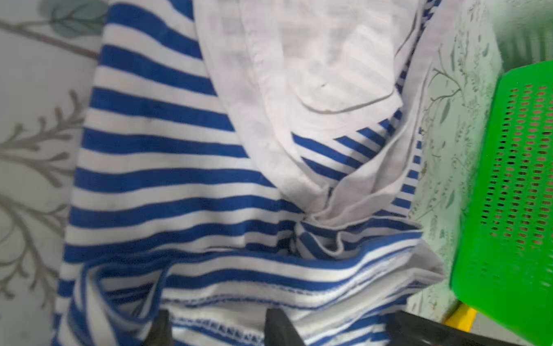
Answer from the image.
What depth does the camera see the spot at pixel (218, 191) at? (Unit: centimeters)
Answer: Approximately 9.5 centimeters.
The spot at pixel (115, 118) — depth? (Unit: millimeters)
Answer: Somewhere near 68 millimeters.
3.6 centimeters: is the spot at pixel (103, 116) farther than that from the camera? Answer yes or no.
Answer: yes
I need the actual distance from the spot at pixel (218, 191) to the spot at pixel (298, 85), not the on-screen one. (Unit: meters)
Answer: They're about 0.053 meters apart.
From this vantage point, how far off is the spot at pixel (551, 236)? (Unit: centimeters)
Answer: Roughly 35.9 centimeters.
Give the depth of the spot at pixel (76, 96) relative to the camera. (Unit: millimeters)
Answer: About 63 millimeters from the camera.
